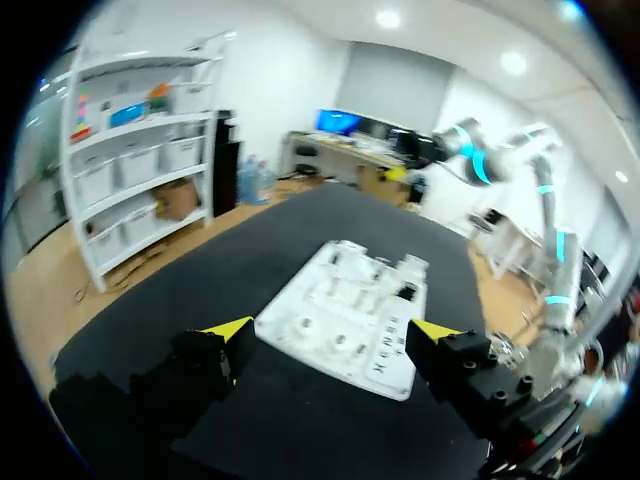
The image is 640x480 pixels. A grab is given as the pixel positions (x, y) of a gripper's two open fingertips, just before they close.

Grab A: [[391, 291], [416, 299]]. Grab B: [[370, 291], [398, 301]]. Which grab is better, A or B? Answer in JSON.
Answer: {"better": "A", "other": "misses"}

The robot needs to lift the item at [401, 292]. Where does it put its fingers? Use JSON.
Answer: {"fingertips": [[391, 291], [416, 300]]}

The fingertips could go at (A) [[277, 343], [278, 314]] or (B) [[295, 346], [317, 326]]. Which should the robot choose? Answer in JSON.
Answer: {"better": "B", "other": "misses"}

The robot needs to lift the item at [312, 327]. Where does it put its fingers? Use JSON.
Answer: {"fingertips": [[279, 342], [327, 327]]}

